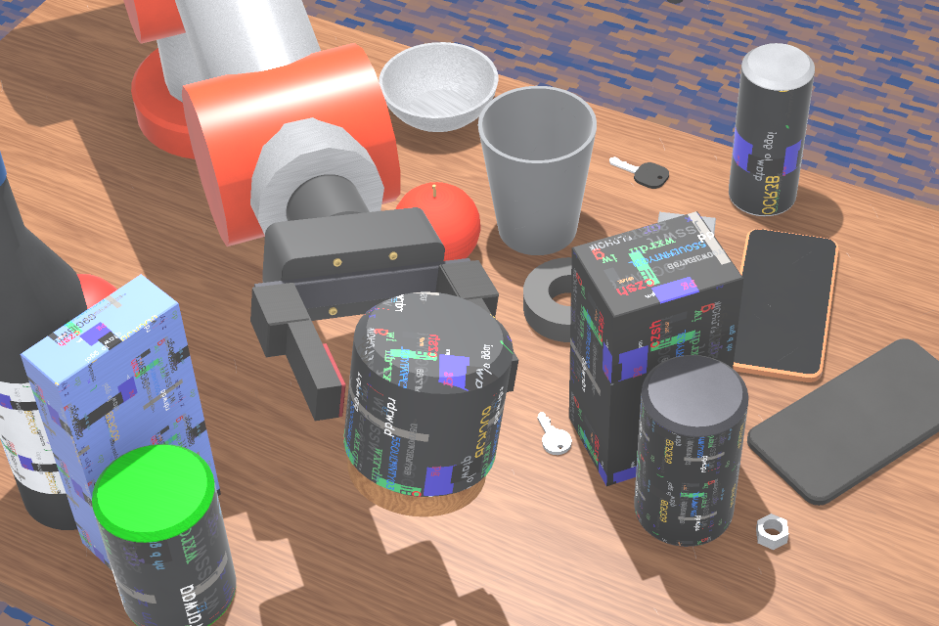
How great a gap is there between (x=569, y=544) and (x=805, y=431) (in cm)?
18.6

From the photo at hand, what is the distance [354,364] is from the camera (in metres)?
0.895

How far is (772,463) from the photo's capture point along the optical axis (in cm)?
116.7

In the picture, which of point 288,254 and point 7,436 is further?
point 7,436

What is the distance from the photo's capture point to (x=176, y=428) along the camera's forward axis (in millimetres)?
1097

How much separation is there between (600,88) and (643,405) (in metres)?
1.610

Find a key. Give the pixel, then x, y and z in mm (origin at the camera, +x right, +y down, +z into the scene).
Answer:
(645, 173), at (140, -111, 1376)

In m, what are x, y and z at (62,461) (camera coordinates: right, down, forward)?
(-0.253, 0.092, 1.072)

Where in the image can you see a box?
(115,391)

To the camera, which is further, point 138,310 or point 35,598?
point 35,598

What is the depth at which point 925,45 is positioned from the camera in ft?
8.752

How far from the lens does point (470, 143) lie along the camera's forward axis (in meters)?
1.413

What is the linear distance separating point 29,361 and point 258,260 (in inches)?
13.45

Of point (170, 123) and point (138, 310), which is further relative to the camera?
point (170, 123)

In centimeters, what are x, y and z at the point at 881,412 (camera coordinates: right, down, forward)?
(28.6, 6.9, 119.3)

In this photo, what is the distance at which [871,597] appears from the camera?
1100 mm

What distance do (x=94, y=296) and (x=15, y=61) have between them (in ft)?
1.253

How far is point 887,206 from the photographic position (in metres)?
1.346

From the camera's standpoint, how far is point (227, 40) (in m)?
1.109
